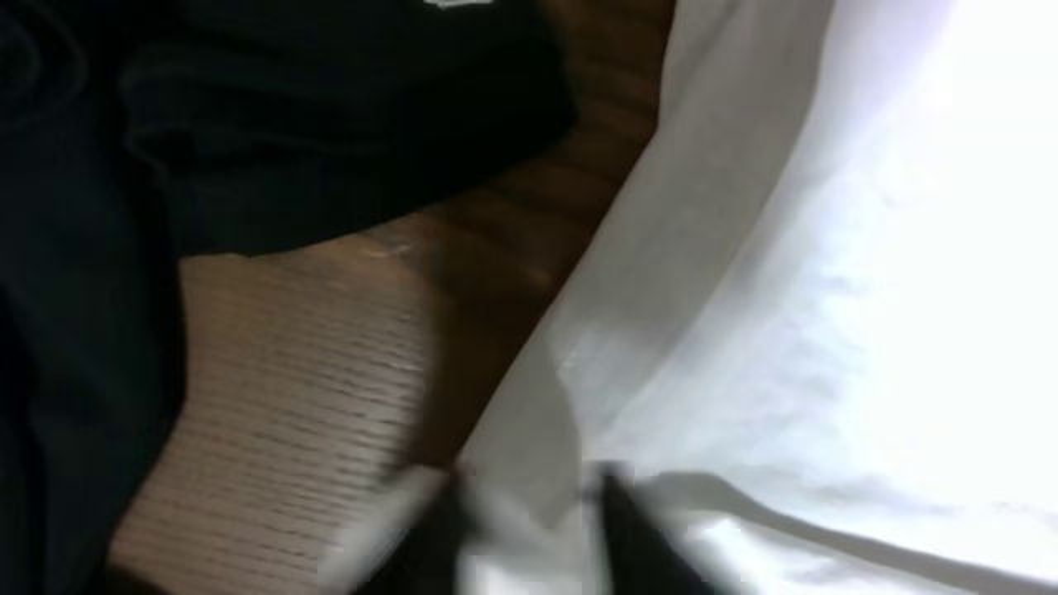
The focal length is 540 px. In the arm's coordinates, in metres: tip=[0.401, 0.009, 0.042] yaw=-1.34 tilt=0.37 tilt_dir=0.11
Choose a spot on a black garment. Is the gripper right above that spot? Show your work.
Black garment: at (243, 126)
Where the gripper would land: (520, 407)
Offset right in the image ~ -0.064 m
Offset up in the image ~ 0.070 m
Image right, in the arm's axes = (cos(yaw), sin(yaw)) = (cos(-1.34), sin(-1.34)) = (0.229, -0.973)
Image up, in the arm's axes = (-sin(yaw), cos(yaw)) = (0.973, 0.229)
Move = offset right * image right + offset up * image up = -0.064 * (0.229, -0.973) + 0.070 * (0.973, 0.229) = (0.053, 0.078) m
New position = tip + move = (0.401, 0.009) + (0.053, 0.078) = (0.454, 0.087) m
Distance to move = sqrt(0.053**2 + 0.078**2) = 0.094 m
Lined up (within 0.02 m)? 0.094 >= 0.02, so no
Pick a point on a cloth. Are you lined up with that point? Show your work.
Cloth: at (787, 349)
Where the gripper would land: (520, 407)
Offset right in the image ~ 0.074 m
Offset up in the image ~ 0.016 m
Image right, in the arm's axes = (cos(yaw), sin(yaw)) = (cos(-1.34), sin(-1.34)) = (0.229, -0.973)
Image up, in the arm's axes = (-sin(yaw), cos(yaw)) = (0.973, 0.229)
Move = offset right * image right + offset up * image up = 0.074 * (0.229, -0.973) + 0.016 * (0.973, 0.229) = (0.033, -0.068) m
New position = tip + move = (0.401, 0.009) + (0.033, -0.068) = (0.434, -0.059) m
Distance to move = sqrt(0.033**2 + (-0.068)**2) = 0.076 m
Lined up (within 0.02 m)? 0.076 >= 0.02, so no
